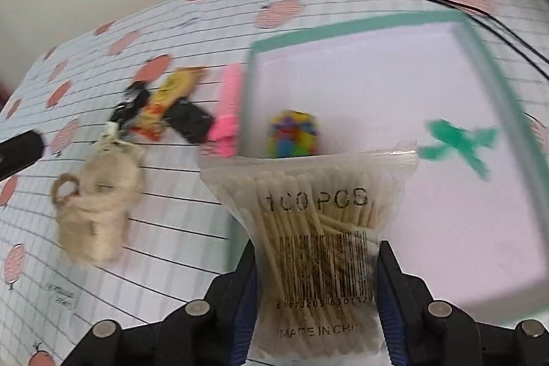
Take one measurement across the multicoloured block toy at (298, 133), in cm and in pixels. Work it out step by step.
Actual size ~ 3.7 cm
Endpoints: (268, 133), (317, 133)
Apparent size = 317 - 268 = 49 px
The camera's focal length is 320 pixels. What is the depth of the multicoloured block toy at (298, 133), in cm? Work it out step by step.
Depth = focal length * actual size / apparent size = 320 * 3.7 / 49 = 24.2 cm
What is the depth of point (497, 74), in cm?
24.3
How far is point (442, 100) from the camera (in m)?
0.266
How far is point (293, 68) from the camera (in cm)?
32.8
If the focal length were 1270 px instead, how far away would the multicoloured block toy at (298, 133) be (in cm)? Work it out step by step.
Depth = focal length * actual size / apparent size = 1270 * 3.7 / 49 = 95.9 cm
